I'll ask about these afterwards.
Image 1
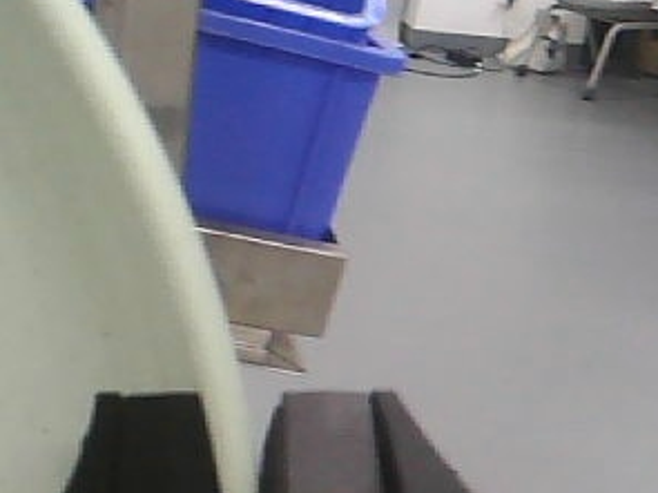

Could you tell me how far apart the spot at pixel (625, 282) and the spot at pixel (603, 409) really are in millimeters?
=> 685
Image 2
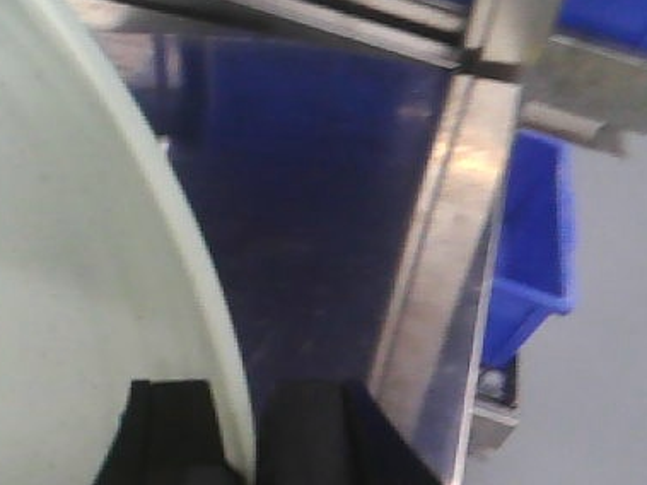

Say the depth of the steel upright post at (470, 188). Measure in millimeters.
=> 608
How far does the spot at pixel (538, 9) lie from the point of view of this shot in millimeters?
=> 653
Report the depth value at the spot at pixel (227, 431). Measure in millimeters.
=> 101
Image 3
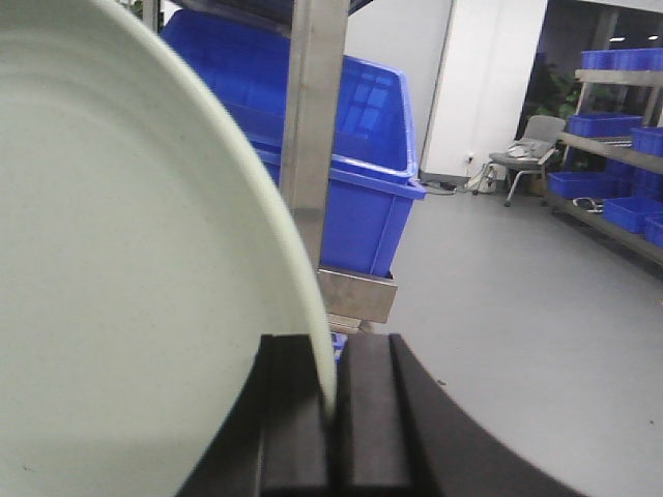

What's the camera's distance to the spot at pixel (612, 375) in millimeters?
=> 1992
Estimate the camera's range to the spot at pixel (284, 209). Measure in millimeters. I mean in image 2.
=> 571
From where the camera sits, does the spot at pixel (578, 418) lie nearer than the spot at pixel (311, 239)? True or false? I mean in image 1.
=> False.
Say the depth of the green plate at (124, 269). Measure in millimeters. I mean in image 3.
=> 154
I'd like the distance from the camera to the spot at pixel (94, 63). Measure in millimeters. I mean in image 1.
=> 108
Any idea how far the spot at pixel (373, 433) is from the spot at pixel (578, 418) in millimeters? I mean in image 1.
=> 2148
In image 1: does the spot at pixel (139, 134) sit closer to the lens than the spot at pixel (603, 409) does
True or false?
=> True.
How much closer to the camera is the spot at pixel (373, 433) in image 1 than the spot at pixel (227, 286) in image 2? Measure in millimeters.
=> 413
